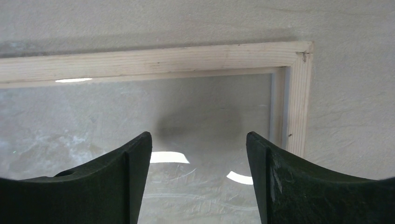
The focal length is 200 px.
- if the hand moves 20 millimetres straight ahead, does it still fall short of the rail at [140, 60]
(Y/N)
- Y
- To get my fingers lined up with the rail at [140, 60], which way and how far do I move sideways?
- left 4.2 centimetres
